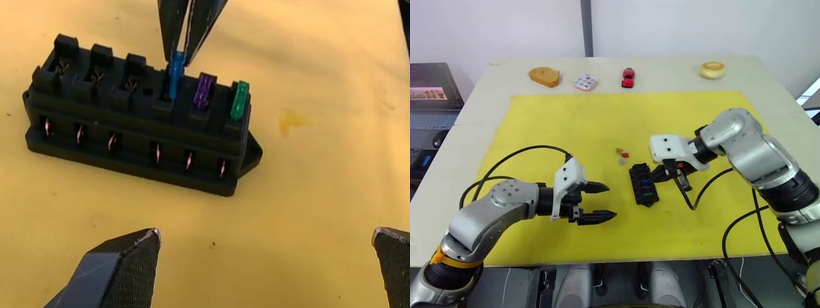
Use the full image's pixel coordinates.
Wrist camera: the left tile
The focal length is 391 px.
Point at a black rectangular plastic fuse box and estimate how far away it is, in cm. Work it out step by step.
Pixel: (140, 123)
Edges: (29, 88), (259, 146)
Size in the image = √((259 - 29)² + (146 - 88)²) = 237 px
Real size ≈ 10.4 cm
Distance = focal length · real size / size in the image = 391 · 10.4 / 237 = 17.2 cm
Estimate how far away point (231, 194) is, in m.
0.177
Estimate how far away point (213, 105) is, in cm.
17.1
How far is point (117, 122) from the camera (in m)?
0.162
